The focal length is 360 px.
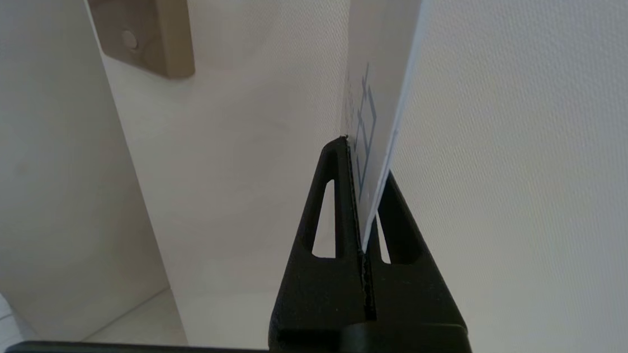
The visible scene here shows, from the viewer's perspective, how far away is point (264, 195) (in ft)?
0.947

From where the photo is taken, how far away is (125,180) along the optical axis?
2.668 feet

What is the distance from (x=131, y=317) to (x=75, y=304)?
16.1 cm

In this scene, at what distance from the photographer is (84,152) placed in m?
0.713

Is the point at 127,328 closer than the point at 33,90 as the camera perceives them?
No

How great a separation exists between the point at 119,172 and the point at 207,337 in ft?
1.408

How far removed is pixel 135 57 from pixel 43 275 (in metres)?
0.747

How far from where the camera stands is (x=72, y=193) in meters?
0.734

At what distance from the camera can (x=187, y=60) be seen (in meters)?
0.249

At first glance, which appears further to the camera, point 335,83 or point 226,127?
point 226,127

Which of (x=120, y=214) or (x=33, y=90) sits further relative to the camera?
(x=120, y=214)

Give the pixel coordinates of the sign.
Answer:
(381, 74)

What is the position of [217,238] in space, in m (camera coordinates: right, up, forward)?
(-0.101, -0.065, 0.377)

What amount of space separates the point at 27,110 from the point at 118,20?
51.1 cm

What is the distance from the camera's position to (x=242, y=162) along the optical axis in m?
0.283

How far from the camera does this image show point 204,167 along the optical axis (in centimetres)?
31.7

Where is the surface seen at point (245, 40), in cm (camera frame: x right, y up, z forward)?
(-4.2, 8.3, 21.6)

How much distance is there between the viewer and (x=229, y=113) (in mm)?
261
